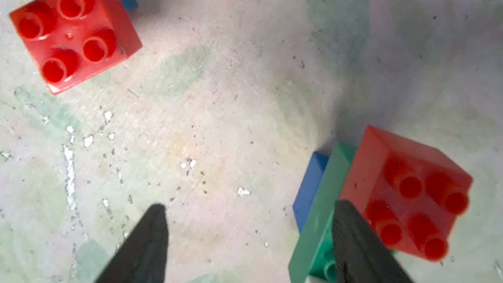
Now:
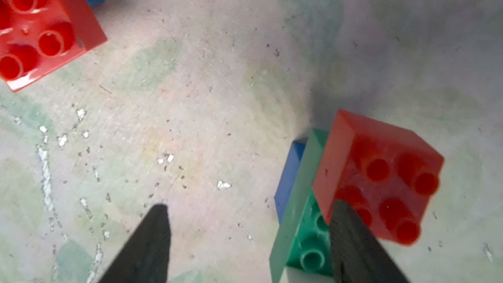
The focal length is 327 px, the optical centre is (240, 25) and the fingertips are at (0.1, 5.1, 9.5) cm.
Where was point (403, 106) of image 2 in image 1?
[423, 122]
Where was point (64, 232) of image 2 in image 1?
[85, 232]
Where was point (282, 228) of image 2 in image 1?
[303, 237]
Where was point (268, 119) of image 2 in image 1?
[291, 129]
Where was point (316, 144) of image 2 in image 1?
[342, 158]
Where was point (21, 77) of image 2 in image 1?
[63, 80]
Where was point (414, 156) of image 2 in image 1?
[445, 176]
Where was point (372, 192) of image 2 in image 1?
[402, 209]
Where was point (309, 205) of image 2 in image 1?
[332, 216]
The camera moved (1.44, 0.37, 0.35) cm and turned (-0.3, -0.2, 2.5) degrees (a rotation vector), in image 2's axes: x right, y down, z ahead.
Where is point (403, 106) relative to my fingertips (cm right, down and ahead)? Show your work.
Same point in image 1: (423, 122)
Lens distortion: small
Corrected for the turn = (423, 122) rotated by (0.3, 0.2, -2.5) degrees = (428, 112)
Shift in x = 428 - 403 = 25 px
Pixels from centre = 428 - 240 = 188 px
Depth = (focal length · move right - pixels from centre · move ahead) / shift = (327 · 1.44 - 188 · 0.35) / 25 = (470.88 - 65.8) / 25 = 405.08 / 25 = 16.2 cm
Right of the camera ≈ 8.1 cm
Down from the camera ≈ 3.7 cm
Offset = (right, down, depth) - fingertips = (8.1, 3.7, 16.2) - (0.1, 5.1, 9.5) = (8.0, -1.4, 6.7) cm
Between the fingers? no
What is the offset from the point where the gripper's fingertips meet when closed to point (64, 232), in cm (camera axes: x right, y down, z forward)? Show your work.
Same point in image 1: (85, 232)
Lens distortion: small
Corrected for the turn = (85, 232) rotated by (0.3, 0.2, -2.5) degrees = (96, 236)
Shift in x = 96 - 64 = 32 px
Pixels from centre = 96 - 240 = -144 px
Depth = (focal length · move right - pixels from centre · move ahead) / shift = (327 · 1.44 - (-144) · 0.35) / 32 = (470.88 - (-50.4)) / 32 = 521.28 / 32 = 16.3 cm
Right of the camera ≈ -8.8 cm
Down from the camera ≈ 9.7 cm
Offset = (right, down, depth) - fingertips = (-8.8, 9.7, 16.3) - (0.1, 5.1, 9.5) = (-8.9, 4.6, 6.8) cm
Between the fingers? no
